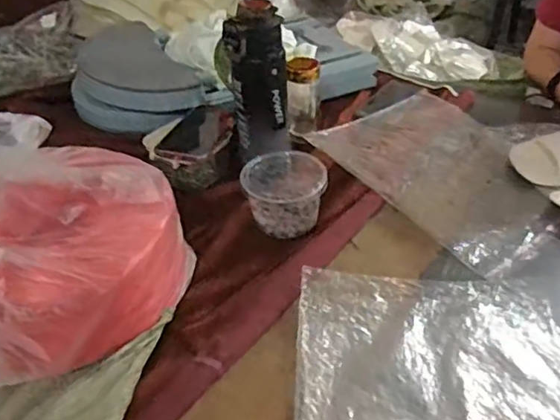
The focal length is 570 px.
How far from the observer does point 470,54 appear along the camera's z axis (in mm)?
1206

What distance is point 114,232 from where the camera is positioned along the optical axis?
605mm

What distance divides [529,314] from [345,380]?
22.8 cm

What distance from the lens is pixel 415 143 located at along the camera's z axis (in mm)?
902

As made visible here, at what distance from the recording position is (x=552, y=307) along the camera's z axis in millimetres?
640

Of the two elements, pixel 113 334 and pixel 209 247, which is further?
pixel 209 247

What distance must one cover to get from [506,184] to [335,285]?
1.068ft

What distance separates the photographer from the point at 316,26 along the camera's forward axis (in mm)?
1179

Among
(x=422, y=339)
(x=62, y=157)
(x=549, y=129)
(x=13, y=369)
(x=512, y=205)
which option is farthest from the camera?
(x=549, y=129)

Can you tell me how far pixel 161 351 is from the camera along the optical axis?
621 millimetres

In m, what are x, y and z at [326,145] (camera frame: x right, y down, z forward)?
(0.073, -0.100, 0.895)

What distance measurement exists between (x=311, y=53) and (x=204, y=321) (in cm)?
56.9

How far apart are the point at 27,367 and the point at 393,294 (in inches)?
15.48

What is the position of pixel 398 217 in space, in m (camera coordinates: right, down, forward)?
(0.165, 0.011, 0.787)

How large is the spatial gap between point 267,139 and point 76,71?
440mm

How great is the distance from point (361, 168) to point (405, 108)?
20.1cm

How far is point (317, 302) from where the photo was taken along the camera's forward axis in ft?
2.157

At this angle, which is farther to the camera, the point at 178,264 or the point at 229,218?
the point at 229,218

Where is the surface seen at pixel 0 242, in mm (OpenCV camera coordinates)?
(-273, 33, 576)

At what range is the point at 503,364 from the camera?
59.1cm

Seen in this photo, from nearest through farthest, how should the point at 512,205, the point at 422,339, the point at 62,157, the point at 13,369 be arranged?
the point at 13,369
the point at 422,339
the point at 62,157
the point at 512,205

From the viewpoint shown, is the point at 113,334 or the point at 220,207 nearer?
the point at 113,334

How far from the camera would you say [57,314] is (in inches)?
21.42
